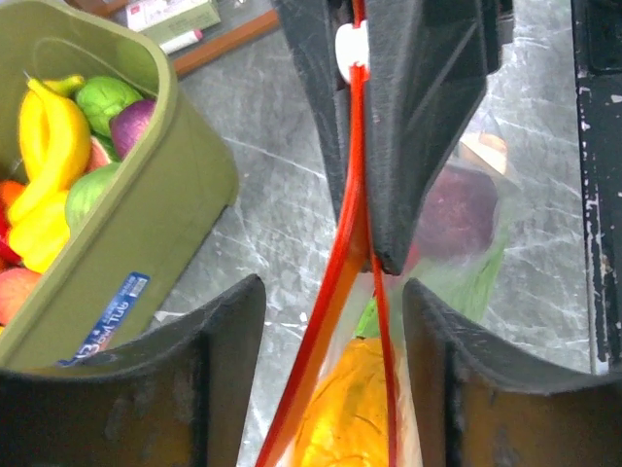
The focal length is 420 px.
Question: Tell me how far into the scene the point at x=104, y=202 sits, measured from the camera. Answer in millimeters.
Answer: 316 mm.

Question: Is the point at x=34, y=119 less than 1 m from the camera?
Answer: Yep.

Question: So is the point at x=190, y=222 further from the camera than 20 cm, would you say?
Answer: Yep.

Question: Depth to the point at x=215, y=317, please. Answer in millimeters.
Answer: 106 mm.

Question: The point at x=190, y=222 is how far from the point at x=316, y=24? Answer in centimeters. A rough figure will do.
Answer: 34 cm.

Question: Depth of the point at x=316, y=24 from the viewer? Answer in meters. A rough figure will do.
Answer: 0.11 m.

